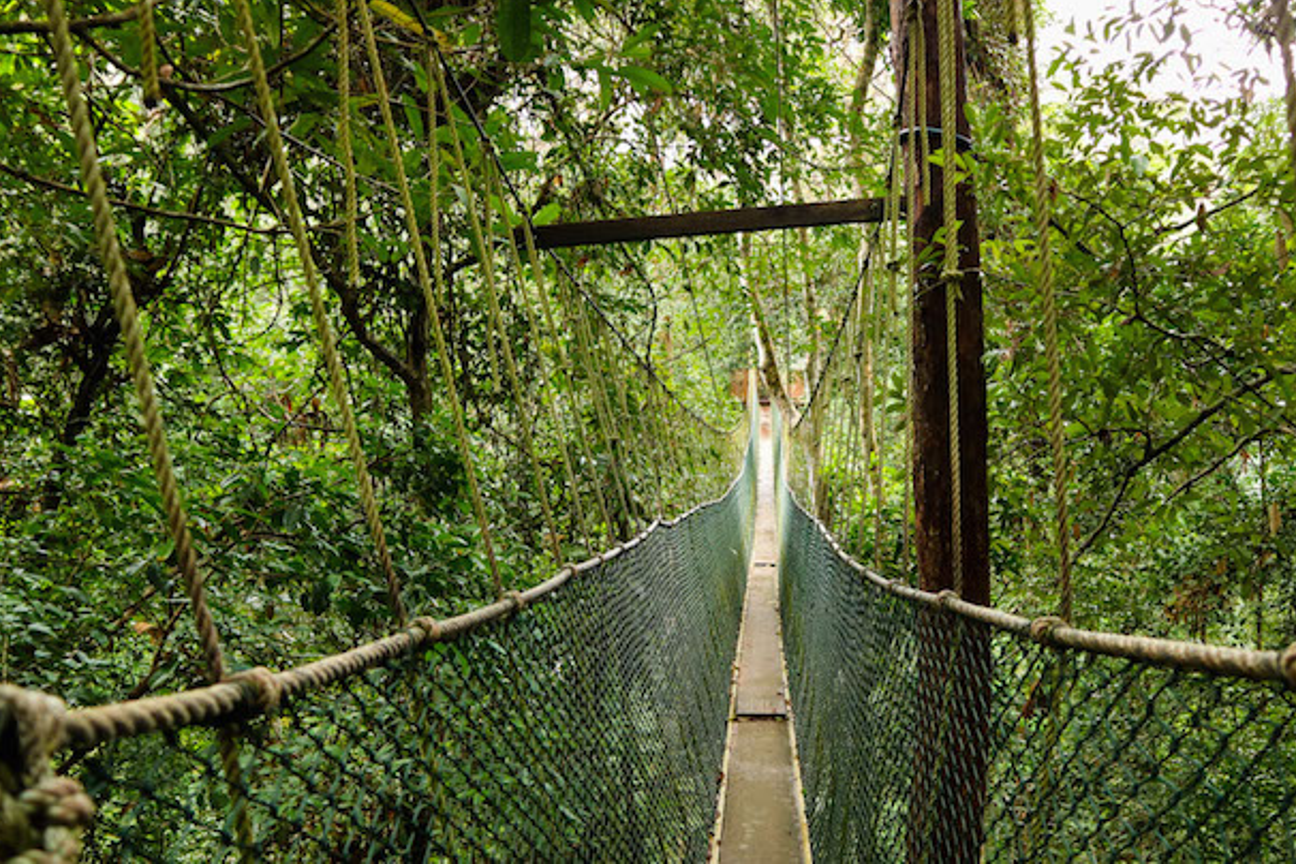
closest to lens, the rope cable at (497, 326) or the wooden plank at (708, 221):
The rope cable
pixel (931, 484) distance from lens:
2.6 m
point-to-point distance the rope cable at (497, 326)–the wooden plank at (708, 221):
1.4 m
pixel (1209, 309) distance from pixel (3, 285):
3.6 m
pixel (3, 285) camera range:
3.1 m
pixel (1209, 309) depth from viewpoint:
2.7 m
